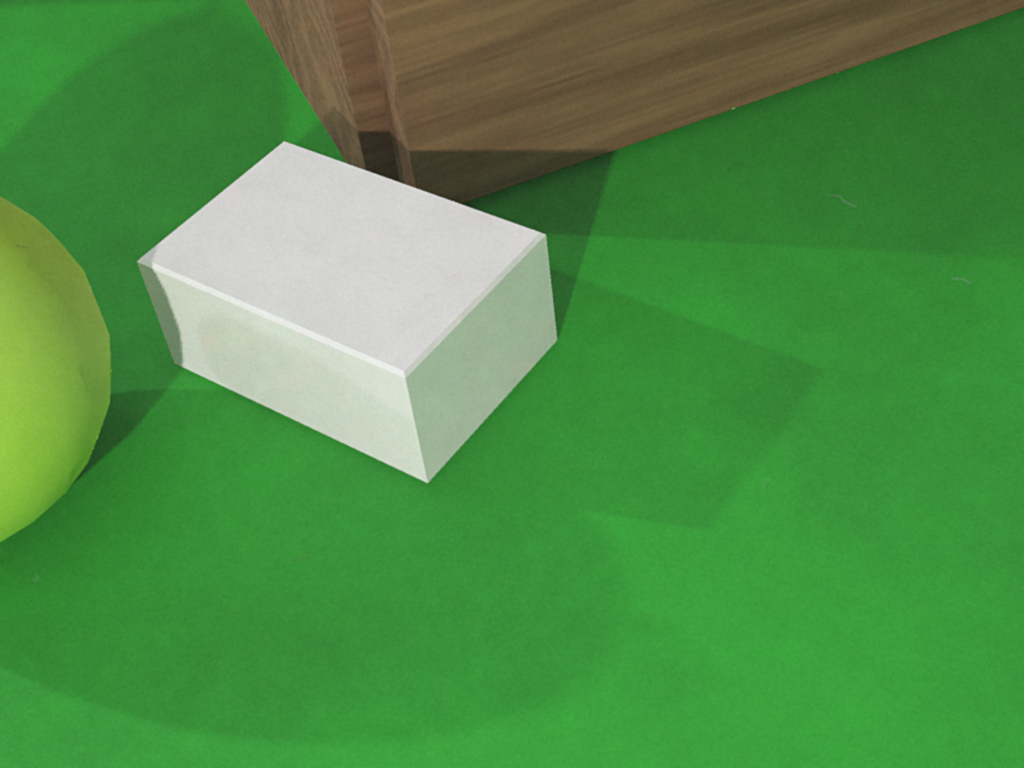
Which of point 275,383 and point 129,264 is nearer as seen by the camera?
point 275,383

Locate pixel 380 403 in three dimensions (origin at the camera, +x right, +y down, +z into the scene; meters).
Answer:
(-0.025, 0.004, 0.275)

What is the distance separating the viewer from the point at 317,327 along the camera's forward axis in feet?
0.903

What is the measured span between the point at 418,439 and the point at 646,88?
11.8cm

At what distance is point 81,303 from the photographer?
268 millimetres

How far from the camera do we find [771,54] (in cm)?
35.4

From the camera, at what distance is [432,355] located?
26.9cm

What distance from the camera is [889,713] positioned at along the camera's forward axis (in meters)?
0.239

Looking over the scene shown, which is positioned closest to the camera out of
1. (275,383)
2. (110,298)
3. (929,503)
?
(929,503)

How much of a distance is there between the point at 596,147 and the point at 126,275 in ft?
0.385

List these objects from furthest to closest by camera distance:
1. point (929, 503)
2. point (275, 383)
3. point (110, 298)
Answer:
1. point (110, 298)
2. point (275, 383)
3. point (929, 503)

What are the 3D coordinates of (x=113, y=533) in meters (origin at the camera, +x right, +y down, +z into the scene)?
(-0.079, 0.030, 0.285)

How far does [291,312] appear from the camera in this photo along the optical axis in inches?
10.99

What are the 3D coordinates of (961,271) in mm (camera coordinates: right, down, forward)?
(98, -25, 314)

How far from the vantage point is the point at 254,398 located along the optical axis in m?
0.305

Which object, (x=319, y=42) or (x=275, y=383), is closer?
(x=275, y=383)

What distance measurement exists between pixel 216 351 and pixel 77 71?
0.150m

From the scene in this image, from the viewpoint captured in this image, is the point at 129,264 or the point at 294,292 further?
the point at 129,264

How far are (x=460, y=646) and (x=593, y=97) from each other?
5.70 inches

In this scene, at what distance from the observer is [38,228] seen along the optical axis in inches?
10.62

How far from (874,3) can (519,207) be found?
0.104 m

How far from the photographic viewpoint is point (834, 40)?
0.360 meters

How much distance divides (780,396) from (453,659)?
0.088 m
